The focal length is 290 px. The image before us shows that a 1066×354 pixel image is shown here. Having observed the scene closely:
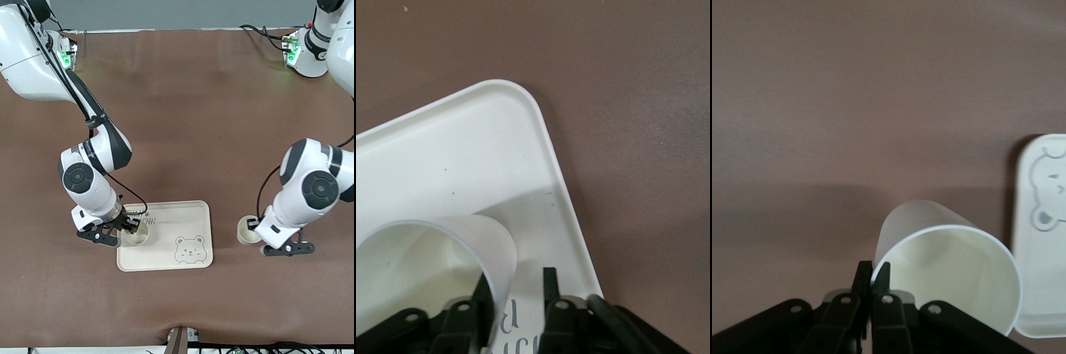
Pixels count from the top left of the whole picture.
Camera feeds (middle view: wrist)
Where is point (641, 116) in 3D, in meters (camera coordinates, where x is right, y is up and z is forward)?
(0.071, 0.040, 0.187)

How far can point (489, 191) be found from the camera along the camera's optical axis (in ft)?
0.669

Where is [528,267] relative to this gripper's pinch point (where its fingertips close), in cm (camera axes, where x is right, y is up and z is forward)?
(0.6, -0.3, 3.6)

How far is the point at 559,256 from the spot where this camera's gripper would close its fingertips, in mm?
43

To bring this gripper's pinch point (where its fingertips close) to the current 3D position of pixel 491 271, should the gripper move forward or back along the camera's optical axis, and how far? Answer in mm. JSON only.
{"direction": "back", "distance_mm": 35}

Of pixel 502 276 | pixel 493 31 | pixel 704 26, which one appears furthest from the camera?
pixel 493 31

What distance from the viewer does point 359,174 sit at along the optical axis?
22.4cm

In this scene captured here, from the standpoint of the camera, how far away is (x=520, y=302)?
0.202 m

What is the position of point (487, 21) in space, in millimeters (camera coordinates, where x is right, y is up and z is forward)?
(-33, 112, 205)

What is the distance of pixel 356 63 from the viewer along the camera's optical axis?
0.737 feet

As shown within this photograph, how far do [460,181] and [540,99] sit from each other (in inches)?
3.23

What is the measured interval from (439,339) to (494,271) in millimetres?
45

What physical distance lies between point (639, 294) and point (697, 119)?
12.1cm

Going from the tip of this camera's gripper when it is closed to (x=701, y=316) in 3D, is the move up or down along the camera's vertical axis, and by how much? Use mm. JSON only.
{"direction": "down", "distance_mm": 31}

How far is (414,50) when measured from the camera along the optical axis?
0.216 metres

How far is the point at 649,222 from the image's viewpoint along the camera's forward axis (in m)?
0.187

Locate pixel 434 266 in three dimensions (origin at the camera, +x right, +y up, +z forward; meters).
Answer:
(-0.067, -0.061, 0.194)

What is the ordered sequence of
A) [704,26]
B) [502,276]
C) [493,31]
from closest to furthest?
[502,276] → [704,26] → [493,31]

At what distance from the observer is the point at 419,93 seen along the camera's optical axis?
215 mm

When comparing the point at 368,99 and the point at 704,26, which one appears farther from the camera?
the point at 368,99

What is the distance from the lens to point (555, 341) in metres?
0.088

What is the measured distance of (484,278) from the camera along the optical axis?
0.145 metres

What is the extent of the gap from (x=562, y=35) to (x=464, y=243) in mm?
154

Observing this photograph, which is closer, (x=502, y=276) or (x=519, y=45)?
(x=502, y=276)

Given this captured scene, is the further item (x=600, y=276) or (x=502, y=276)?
(x=600, y=276)

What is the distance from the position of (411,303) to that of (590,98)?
171 millimetres

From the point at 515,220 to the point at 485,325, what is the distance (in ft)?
0.275
